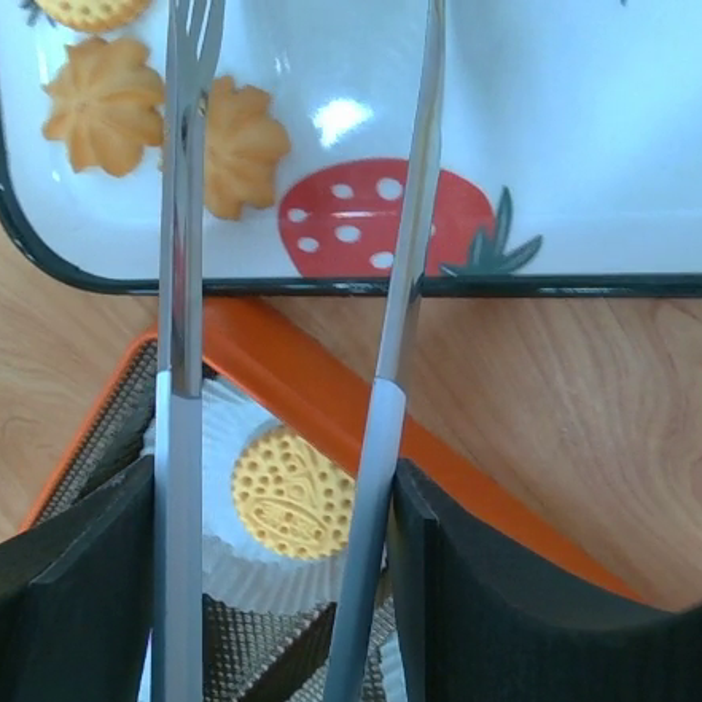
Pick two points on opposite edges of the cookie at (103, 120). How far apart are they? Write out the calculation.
Real size: about 3.9 cm
Edges: (100, 167), (109, 41)
Size in pixels = sqrt((109 - 100)^2 + (167 - 41)^2) = 126 px
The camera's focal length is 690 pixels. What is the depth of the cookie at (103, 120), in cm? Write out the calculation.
Distance from the camera = focal length * real size / size in pixels = 690 * 3.9 / 126 = 21.4 cm
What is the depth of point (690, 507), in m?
0.218
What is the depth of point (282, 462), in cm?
23.4
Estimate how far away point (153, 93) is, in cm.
22.1
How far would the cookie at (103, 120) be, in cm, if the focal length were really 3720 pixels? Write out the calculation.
Distance from the camera = focal length * real size / size in pixels = 3720 * 3.9 / 126 = 115.1 cm
